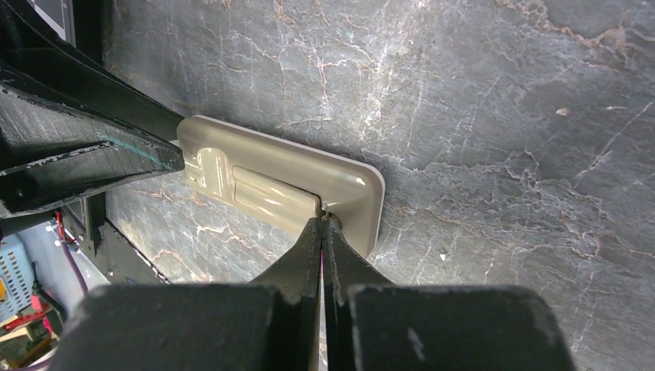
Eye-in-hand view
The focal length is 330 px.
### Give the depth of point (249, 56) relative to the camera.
17.1 cm

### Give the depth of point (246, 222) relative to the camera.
22.6 cm

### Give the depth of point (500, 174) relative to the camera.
12.6 cm

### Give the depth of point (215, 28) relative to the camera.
17.6 cm

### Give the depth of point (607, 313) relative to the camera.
12.3 cm

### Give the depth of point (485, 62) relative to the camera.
11.5 cm

